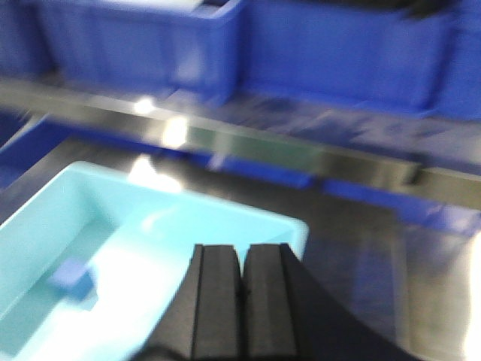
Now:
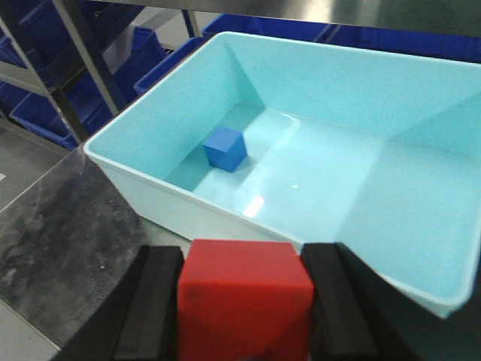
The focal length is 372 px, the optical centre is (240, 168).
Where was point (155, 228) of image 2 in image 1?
out of view
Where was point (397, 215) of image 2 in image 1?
hidden
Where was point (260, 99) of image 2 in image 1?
[110, 220]
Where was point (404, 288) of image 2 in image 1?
out of view
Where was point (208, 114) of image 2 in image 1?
[56, 241]
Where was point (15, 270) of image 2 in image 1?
out of view
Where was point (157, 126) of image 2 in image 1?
out of view
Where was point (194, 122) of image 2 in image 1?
[40, 252]
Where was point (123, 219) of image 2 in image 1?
out of view
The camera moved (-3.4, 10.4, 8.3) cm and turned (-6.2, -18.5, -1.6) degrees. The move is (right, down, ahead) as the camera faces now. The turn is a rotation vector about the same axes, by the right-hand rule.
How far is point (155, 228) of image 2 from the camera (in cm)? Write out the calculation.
Match in image 1: out of view, so can't triangulate
Estimated depth ≈ 38.9 cm
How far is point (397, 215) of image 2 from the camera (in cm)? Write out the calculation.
Match in image 1: hidden, so can't triangulate
Estimated depth ≈ 34.9 cm
